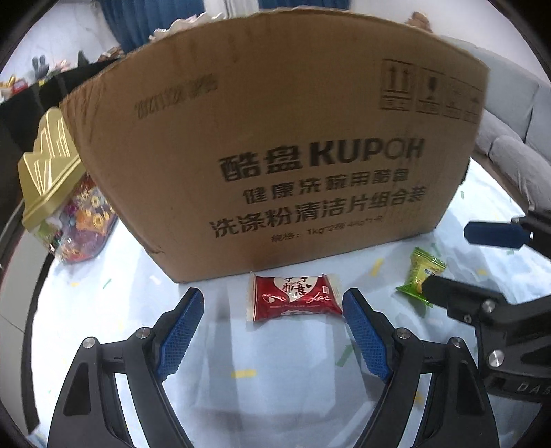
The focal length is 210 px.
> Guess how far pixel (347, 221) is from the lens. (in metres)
0.122 m.
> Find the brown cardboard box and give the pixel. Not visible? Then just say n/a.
(275, 155)
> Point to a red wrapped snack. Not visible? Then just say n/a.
(294, 297)
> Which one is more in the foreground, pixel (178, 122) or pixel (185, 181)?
Pixel (178, 122).
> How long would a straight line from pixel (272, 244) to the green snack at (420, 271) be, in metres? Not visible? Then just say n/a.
0.106 m.
